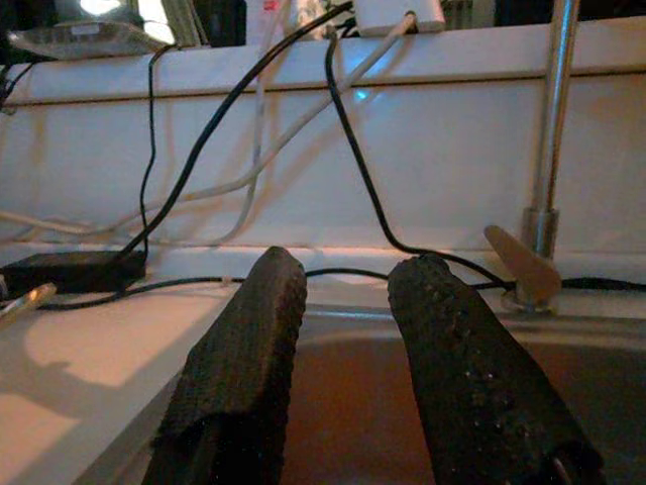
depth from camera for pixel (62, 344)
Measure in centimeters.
32.6 centimeters
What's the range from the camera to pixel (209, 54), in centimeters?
38.1 centimeters
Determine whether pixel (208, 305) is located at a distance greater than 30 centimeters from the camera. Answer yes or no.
yes
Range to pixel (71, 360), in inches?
11.8 inches
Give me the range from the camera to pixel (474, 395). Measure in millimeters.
62 millimeters
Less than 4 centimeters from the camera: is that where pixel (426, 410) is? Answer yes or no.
no
